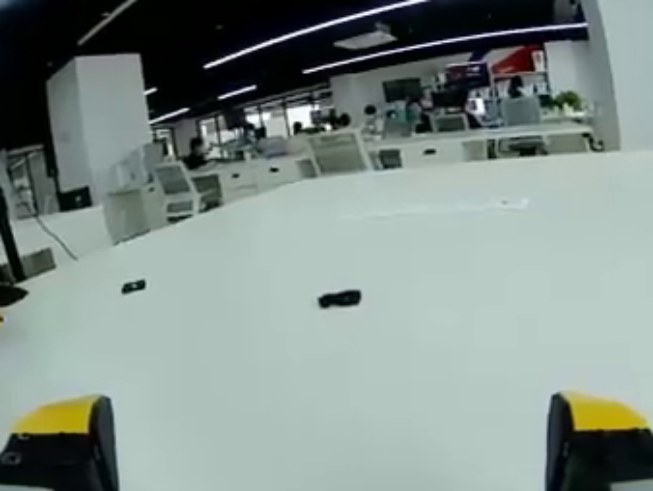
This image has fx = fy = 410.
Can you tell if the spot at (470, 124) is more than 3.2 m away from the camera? Yes.
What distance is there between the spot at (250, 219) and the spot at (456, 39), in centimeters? I'd say 501.0 cm.
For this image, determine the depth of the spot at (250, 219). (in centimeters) Close to 74.5 cm.
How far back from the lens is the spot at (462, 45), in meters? It's roughly 4.665 m from the lens.
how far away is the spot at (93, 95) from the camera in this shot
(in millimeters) Somewhere near 4218 mm.
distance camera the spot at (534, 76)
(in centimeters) It's roughly 448.7 cm from the lens.
